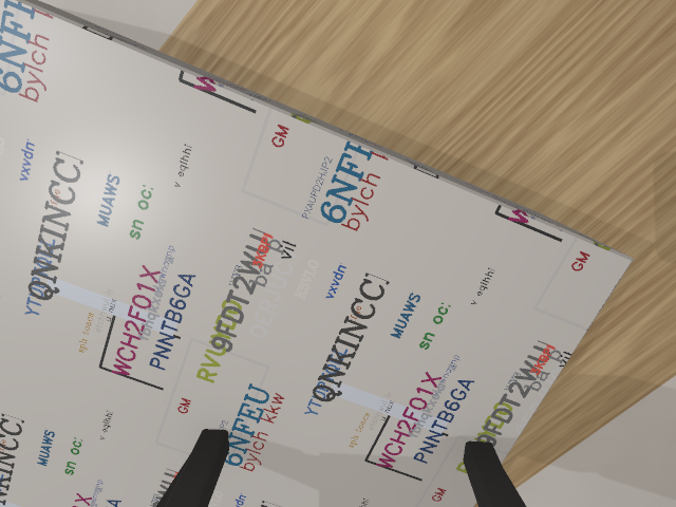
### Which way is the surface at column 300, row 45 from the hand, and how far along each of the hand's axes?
Left 0.7 in, up 5.0 in, forward 2.4 in

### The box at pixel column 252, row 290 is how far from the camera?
4.9 in

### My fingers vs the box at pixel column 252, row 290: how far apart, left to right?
Left 1.1 in

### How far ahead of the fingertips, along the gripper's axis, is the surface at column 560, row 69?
2.4 in

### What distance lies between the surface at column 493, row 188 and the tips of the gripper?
4.5 in

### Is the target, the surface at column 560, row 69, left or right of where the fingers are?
Right

